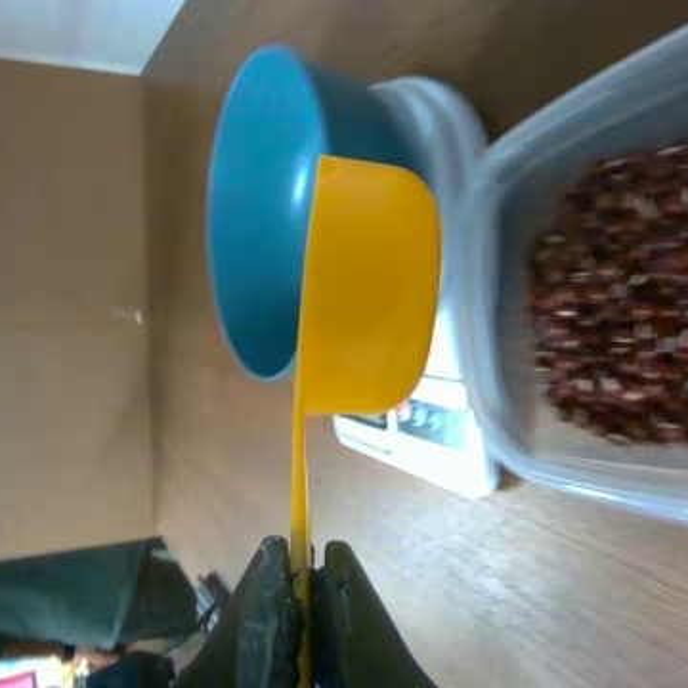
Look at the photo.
(1) By how much should the gripper move forward to bring its tips level with the scale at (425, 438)? Roughly is fine. Say it as you would aloud.
Solution: Nine inches.
(2) If I wanted my jaws lined up with the scale, how far would I slide sideways? Roughly is fine. Say it as you would aloud.
Solution: Right: two inches.
